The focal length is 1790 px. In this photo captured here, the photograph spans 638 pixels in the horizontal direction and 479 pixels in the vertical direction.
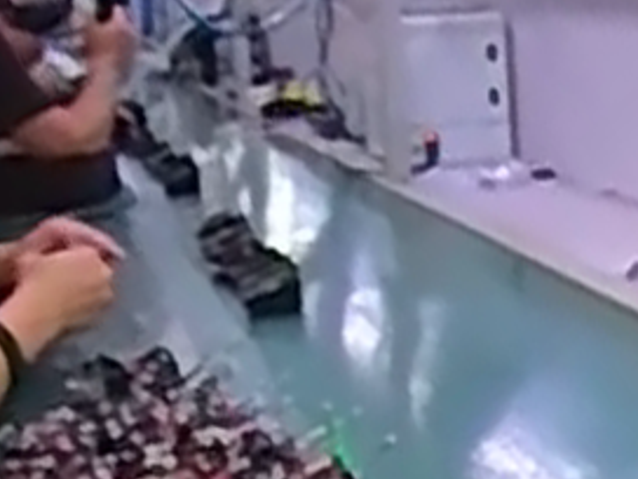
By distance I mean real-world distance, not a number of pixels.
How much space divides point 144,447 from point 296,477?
0.117 metres

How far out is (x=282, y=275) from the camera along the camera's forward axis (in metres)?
2.060

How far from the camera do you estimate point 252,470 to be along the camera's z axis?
1175 millimetres

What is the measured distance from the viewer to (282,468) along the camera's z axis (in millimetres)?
1197

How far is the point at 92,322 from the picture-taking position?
5.625 ft

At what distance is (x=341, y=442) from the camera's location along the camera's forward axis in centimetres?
126.4

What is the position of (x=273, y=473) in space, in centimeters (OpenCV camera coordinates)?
(-3.0, 15.3, 118.8)

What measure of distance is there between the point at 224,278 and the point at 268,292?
25.0 centimetres

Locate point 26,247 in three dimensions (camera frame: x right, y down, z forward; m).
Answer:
(-0.296, 0.008, 1.880)

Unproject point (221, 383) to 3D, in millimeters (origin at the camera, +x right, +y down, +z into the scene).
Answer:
(-75, 112, 1414)

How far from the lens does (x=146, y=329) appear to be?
175.5 centimetres

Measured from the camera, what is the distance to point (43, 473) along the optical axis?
131.2 cm

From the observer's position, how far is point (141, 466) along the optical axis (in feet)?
4.008

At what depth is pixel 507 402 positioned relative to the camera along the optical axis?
2.744m
